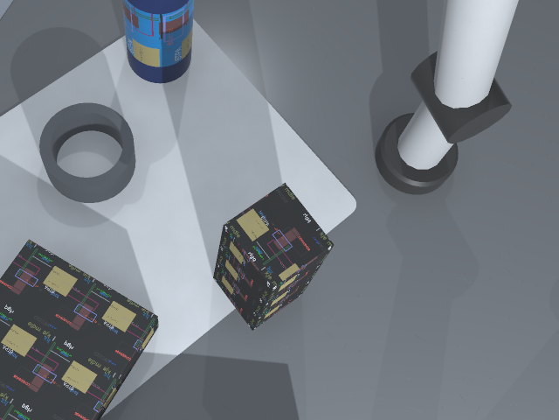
> In the real world, how wide is the roll of tape?
approximately 99 mm
> Between the box at column 269, row 255 and the roll of tape, which is further from where the shot was taken?
the roll of tape
